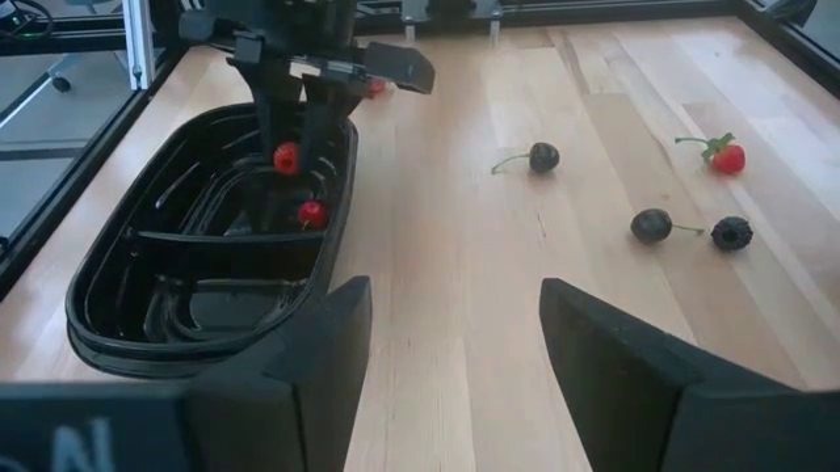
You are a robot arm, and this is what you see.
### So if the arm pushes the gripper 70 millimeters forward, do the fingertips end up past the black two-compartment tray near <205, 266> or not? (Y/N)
N

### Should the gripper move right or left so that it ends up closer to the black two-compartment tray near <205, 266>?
left

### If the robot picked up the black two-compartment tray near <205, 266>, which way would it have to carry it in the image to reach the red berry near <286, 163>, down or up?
up

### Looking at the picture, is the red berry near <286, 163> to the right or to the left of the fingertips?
left

